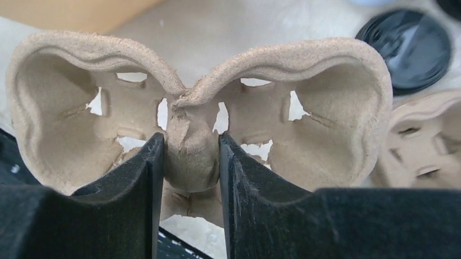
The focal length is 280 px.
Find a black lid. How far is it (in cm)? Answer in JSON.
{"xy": [407, 36], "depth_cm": 27.7}
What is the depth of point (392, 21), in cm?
27.6
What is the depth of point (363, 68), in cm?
12.4
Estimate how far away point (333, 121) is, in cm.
15.2
